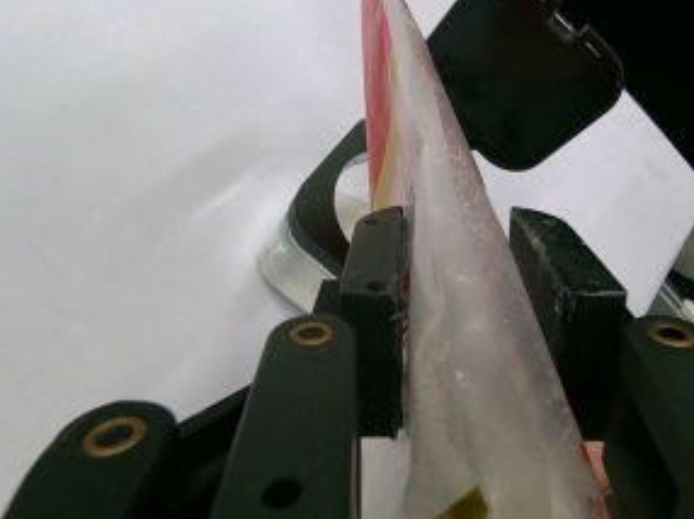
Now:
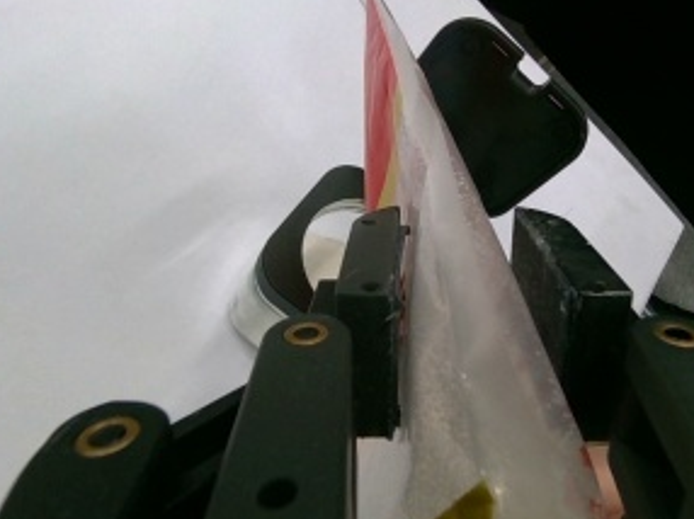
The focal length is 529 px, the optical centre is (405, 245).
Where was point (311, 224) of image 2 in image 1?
[342, 173]
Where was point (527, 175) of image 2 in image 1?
[558, 128]
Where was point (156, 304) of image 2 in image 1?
[189, 251]
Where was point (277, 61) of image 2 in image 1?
[306, 16]
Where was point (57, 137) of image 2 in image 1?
[92, 86]
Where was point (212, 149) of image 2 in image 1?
[242, 102]
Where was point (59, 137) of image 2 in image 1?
[94, 86]
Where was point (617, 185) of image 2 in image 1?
[644, 150]
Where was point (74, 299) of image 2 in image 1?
[111, 244]
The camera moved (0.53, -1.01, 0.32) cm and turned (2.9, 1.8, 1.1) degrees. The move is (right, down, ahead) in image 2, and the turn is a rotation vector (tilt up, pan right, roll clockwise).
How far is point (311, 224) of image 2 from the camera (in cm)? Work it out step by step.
In image 1: (342, 173)
Lens distortion: small
Without the rotation = (342, 173) rotated by (-2.9, -1.8, -1.1) degrees = (324, 201)
Shift in y = 201 - 224 = -23 px
Pixels from centre = 201 - 245 = -44 px
Depth = (focal length × move down - pixels from centre × move ahead) / shift = (529 × (-1.01) - (-44) × 0.32) / (-23) = (-534.29 - (-14.08)) / (-23) = -520.21 / (-23) = 22.6 cm
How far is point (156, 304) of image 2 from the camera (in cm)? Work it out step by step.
In image 1: (189, 251)
Lens distortion: small
Without the rotation = (189, 251) rotated by (-2.9, -1.8, -1.1) degrees = (169, 282)
Shift in y = 282 - 304 = -22 px
Pixels from centre = 282 - 245 = 37 px
Depth = (focal length × move down - pixels from centre × move ahead) / shift = (529 × (-1.01) - 37 × 0.32) / (-22) = (-534.29 - 11.84) / (-22) = -546.13 / (-22) = 24.8 cm
